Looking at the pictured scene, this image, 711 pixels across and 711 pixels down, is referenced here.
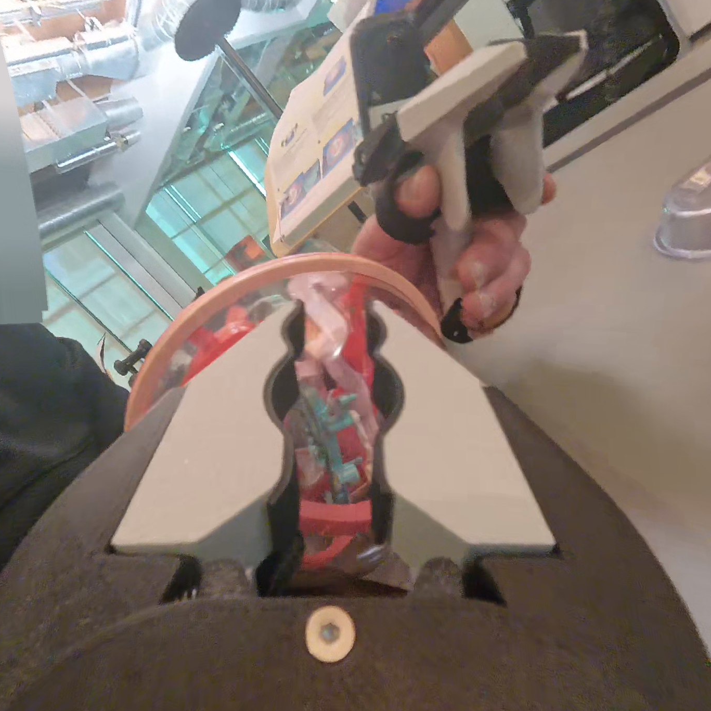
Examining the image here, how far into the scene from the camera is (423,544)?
71 mm

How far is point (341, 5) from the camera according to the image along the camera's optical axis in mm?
1641

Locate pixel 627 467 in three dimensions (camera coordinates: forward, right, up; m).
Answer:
(0.172, 0.107, -0.044)

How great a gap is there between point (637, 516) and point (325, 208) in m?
0.576

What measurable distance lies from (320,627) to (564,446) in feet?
0.592

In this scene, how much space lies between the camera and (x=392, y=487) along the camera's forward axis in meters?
0.073

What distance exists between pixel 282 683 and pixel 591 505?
5.4 centimetres

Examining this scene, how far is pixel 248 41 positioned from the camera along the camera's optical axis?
3.529 metres

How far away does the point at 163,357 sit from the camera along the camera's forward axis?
0.149 meters

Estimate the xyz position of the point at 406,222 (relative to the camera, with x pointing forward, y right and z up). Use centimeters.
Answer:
(20.8, 2.5, 6.6)

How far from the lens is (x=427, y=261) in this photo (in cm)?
24.5

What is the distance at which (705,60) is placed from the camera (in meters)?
0.505

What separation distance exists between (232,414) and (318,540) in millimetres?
104

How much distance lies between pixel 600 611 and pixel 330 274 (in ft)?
0.410

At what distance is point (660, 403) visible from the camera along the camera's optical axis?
0.606 feet

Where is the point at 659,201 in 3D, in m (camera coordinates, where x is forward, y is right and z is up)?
(0.321, 0.225, 0.115)

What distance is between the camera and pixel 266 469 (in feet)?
0.243
